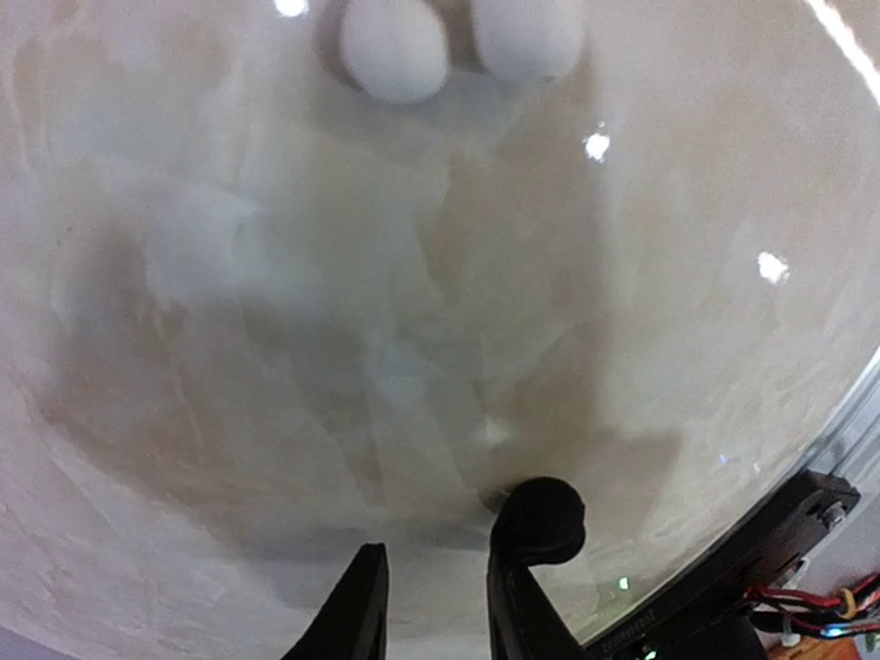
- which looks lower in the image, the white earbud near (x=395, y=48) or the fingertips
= The fingertips
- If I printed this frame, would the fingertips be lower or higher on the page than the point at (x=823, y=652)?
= Higher
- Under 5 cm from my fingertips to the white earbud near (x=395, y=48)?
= No
